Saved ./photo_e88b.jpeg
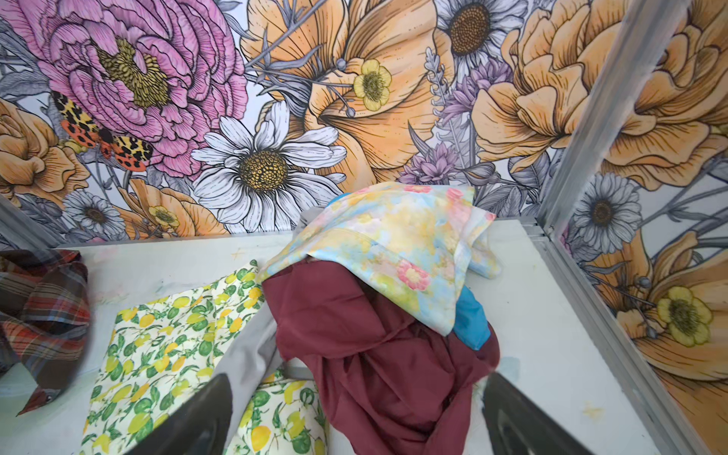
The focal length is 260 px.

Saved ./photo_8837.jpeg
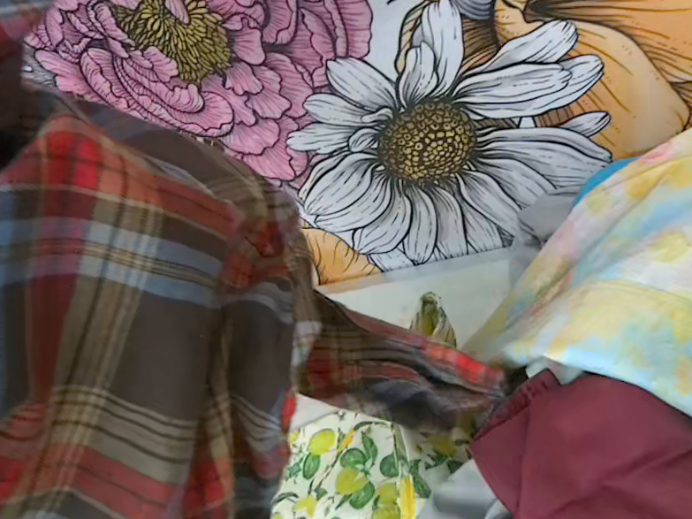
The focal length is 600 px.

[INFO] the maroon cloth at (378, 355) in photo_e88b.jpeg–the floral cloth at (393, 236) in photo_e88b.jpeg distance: 13.6 cm
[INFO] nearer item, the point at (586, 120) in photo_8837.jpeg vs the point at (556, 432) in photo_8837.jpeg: The point at (556, 432) in photo_8837.jpeg
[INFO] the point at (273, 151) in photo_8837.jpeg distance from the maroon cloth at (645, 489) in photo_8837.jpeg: 43.9 cm
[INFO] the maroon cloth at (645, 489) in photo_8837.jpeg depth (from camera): 27.4 cm
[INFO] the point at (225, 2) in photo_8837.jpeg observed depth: 48.6 cm
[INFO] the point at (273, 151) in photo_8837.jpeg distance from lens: 59.9 cm
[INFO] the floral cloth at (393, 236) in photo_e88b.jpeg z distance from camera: 33.3 cm
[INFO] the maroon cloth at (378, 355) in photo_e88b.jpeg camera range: 27.5 cm
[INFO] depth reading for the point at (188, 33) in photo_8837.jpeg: 52.1 cm
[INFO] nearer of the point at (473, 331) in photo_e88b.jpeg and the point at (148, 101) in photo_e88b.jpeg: The point at (473, 331) in photo_e88b.jpeg
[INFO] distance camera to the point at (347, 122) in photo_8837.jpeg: 54.0 cm
